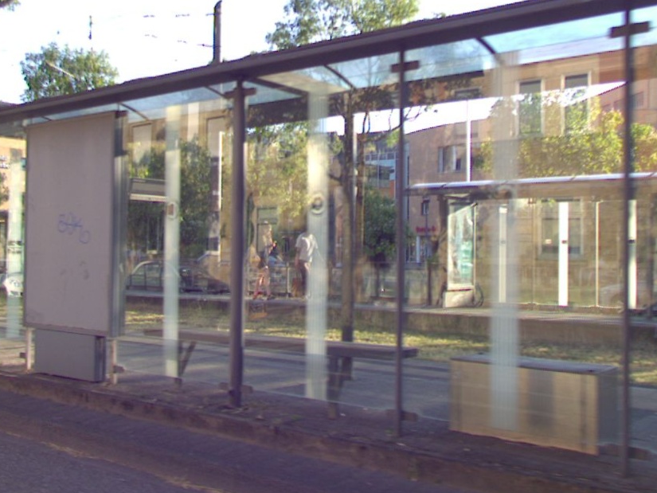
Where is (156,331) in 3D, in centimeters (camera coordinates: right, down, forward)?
(-144, 69, 655)

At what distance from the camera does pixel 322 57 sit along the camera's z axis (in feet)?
17.2

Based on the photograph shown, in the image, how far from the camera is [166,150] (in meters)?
6.09

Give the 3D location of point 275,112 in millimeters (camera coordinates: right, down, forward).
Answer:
(-502, -1225, 7432)

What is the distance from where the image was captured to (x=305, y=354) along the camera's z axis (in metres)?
11.5

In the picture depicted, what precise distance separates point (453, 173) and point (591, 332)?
59.8 metres

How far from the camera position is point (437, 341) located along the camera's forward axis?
538 inches

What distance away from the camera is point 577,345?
532 inches

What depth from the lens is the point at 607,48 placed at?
550 cm

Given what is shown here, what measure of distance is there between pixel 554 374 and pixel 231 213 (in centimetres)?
559

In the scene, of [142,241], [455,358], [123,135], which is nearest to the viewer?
[123,135]

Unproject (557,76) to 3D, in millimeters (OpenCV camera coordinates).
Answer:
(1619, -1178, 5813)

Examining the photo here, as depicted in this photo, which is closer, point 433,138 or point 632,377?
point 632,377

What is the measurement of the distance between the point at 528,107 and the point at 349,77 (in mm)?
2506

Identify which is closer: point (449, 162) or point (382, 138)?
point (382, 138)

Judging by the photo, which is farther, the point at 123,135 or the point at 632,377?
the point at 632,377

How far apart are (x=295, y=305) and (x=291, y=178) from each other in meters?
19.5

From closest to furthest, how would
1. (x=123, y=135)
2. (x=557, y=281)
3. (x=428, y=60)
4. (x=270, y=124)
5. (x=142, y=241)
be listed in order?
(x=428, y=60)
(x=123, y=135)
(x=270, y=124)
(x=557, y=281)
(x=142, y=241)

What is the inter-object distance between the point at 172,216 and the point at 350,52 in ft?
6.40

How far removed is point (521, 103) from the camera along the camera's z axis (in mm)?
4498

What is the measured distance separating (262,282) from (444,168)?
59.2 meters

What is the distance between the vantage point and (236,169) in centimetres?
562

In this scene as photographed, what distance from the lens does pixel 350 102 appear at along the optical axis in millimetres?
6622
